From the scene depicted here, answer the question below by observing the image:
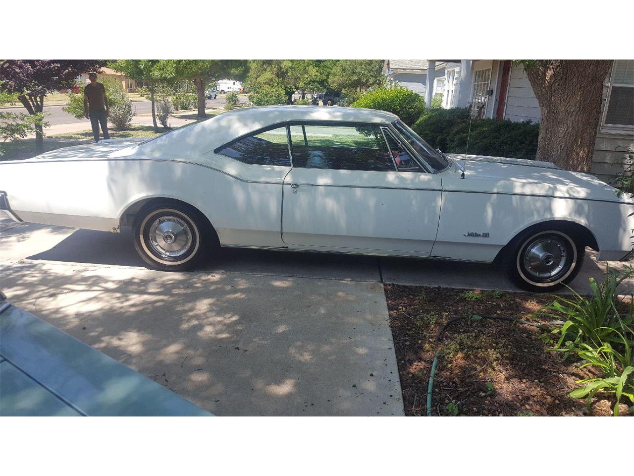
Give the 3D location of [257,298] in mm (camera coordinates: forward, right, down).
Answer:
(4484, -542, 551)

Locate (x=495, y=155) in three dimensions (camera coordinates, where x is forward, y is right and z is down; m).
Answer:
(10.23, 3.73, -1.71)

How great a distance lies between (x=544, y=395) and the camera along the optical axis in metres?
3.21

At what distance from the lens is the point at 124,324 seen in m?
3.96

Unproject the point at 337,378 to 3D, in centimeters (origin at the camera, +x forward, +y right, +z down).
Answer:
(335, 14, 96)

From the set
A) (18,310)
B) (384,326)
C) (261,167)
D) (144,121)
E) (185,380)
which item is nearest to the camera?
(18,310)

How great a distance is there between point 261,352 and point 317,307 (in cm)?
85

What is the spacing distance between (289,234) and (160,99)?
50.5 ft

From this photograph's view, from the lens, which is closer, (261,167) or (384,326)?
(384,326)

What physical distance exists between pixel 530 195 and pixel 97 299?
4.06 m

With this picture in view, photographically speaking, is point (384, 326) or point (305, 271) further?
point (305, 271)

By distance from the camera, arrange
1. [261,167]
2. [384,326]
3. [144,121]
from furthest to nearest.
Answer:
[144,121], [261,167], [384,326]

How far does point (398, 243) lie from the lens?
4.74 m

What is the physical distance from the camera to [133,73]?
1695cm

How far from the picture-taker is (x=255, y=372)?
3389mm

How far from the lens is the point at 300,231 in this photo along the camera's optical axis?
188 inches

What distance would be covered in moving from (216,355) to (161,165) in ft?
7.01

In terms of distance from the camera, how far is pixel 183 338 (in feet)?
12.4

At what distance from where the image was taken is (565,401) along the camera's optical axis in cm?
315

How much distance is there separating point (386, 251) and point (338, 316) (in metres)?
0.95

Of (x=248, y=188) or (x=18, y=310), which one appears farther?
(x=248, y=188)

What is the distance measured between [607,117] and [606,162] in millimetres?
867

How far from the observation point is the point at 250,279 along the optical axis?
4.90 meters
